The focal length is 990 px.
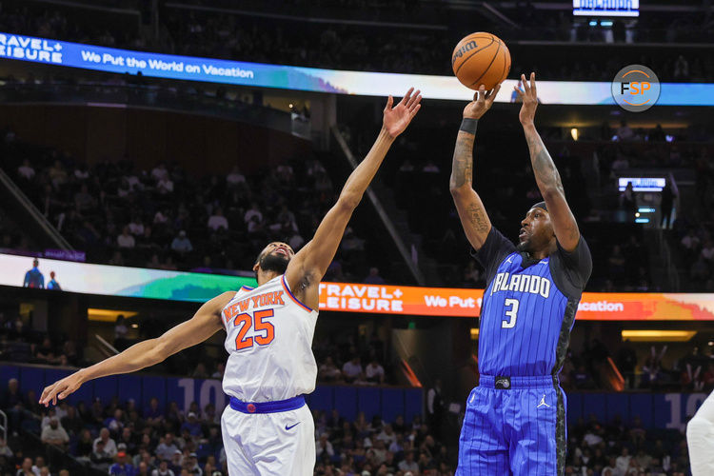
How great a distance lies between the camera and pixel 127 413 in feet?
65.8

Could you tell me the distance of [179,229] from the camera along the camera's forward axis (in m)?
24.9

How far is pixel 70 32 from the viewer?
29125 millimetres

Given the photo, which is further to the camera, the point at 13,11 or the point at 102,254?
the point at 13,11

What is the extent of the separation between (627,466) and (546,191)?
15832 mm

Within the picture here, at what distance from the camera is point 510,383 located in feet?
19.7

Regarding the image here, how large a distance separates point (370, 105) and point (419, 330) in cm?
949

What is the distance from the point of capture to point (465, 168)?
659cm

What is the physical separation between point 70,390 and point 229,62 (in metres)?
25.7

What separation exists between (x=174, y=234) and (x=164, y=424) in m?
6.49

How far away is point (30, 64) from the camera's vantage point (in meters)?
29.3

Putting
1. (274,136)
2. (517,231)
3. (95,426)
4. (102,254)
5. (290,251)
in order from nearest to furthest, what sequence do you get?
(290,251) < (95,426) < (102,254) < (517,231) < (274,136)

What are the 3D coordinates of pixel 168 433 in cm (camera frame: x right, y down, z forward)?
(-352, 366, 1862)

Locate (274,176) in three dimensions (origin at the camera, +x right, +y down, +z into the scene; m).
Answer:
(-2.44, -1.82, 29.52)

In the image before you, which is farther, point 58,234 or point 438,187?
point 438,187

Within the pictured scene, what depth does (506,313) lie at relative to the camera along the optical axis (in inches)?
242

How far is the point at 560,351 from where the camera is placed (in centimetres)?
611

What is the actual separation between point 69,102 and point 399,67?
35.4 feet

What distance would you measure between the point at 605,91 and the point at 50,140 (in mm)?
17821

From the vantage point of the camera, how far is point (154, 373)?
72.6 ft

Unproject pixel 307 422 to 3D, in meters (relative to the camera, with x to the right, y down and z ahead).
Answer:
(-0.30, 1.10, 5.95)

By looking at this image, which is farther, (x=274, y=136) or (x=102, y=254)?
(x=274, y=136)

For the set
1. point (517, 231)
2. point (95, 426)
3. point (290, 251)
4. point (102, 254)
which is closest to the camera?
point (290, 251)
